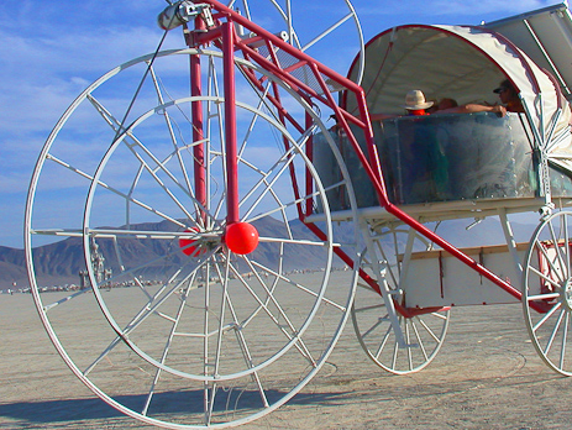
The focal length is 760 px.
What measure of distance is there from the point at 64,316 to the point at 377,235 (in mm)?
23088

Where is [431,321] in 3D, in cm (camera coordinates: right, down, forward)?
(311, 228, 1616)

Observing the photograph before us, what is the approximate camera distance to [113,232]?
20.8 ft

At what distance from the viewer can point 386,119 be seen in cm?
845

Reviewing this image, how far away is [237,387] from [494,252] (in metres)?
3.80

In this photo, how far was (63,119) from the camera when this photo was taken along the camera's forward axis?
6.57 metres

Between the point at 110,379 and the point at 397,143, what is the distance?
224 inches

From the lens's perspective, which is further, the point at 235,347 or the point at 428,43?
the point at 235,347

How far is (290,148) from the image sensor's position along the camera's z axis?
7.53 metres

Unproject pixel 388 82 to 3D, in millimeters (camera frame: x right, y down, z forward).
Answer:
(1500, -1946, 11007)

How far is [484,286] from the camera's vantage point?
30.1 feet

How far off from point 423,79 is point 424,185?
329 cm

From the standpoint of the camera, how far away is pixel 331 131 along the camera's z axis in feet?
30.6

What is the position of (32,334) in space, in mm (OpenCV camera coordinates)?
(-7183, 3375, 22480)

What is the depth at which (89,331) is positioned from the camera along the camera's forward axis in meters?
21.4

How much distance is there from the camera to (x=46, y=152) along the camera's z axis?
21.2 ft

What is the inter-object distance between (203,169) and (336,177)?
5.92ft

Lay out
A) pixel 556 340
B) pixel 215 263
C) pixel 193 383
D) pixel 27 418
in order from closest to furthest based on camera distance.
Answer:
pixel 215 263
pixel 27 418
pixel 193 383
pixel 556 340

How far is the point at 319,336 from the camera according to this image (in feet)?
49.7

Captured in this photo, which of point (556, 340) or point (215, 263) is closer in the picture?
point (215, 263)

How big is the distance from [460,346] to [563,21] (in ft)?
17.9

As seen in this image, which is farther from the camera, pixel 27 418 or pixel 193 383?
pixel 193 383

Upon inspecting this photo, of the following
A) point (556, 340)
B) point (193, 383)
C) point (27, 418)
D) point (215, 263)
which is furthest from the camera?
point (556, 340)
